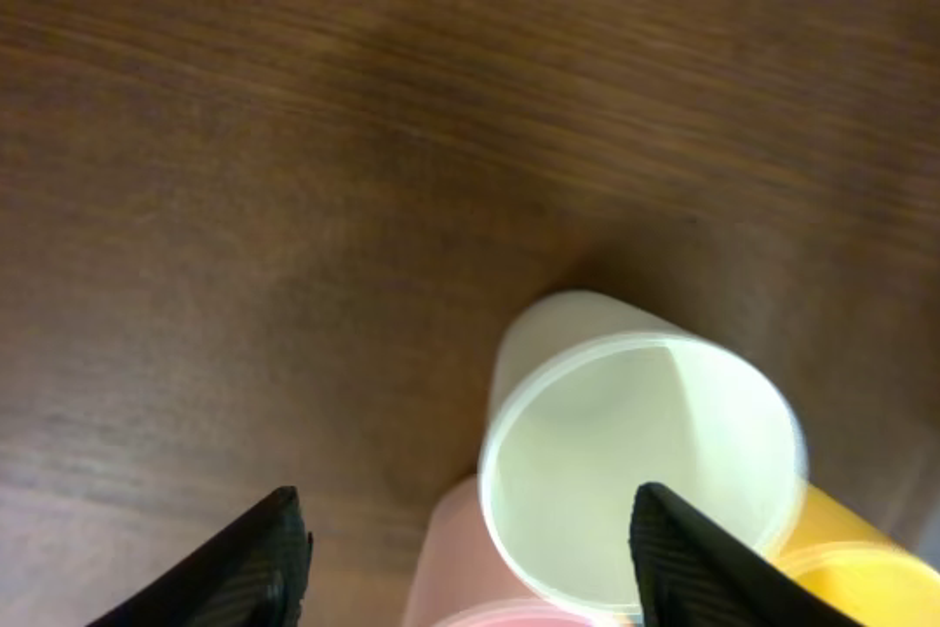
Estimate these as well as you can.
Operator: What two moves in the plane perpendicular to the gripper's axis would put the TCP in line with the soft pink plastic cup at [467, 591]?
Robot: left 2 mm and down 69 mm
Operator: Project the fingertip-to-soft pink plastic cup at [467, 591] vector onto the approach axis: how long is it?
Robot: 38 mm
